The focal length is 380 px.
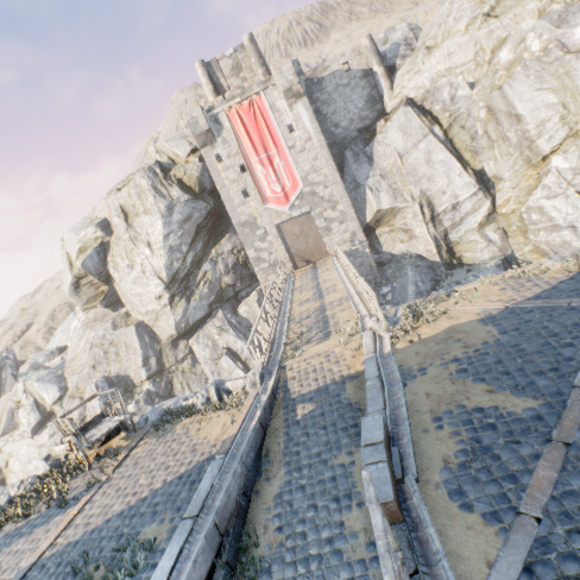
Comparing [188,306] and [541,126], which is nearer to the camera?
[541,126]

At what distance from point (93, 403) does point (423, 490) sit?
97.6ft

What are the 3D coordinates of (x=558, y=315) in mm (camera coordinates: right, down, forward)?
(6131, 534, 9529)

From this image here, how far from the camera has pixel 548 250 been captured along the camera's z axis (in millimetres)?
22534

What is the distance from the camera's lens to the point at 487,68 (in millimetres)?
24898

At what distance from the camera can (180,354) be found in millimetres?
31939

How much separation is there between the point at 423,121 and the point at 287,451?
1026 inches

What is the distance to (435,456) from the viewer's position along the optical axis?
6874mm

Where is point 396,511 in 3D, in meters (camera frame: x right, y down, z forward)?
(1.43, 3.04, 5.69)

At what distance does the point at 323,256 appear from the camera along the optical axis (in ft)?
100

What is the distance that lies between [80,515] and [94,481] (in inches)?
40.4

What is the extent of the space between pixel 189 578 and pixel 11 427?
116ft

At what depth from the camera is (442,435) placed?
287 inches

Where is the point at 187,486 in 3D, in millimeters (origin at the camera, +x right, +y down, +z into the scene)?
(-2376, 4412, 8767)

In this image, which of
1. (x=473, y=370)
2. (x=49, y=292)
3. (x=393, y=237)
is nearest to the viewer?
(x=473, y=370)

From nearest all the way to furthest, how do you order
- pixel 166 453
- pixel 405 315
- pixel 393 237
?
pixel 166 453, pixel 405 315, pixel 393 237

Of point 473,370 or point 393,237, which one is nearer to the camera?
point 473,370

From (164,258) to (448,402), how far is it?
2623 cm

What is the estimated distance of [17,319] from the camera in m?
61.7

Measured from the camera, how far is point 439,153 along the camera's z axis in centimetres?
2688

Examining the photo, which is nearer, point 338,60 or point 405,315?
point 405,315

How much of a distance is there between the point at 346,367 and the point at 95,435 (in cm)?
789

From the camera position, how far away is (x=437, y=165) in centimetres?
2702
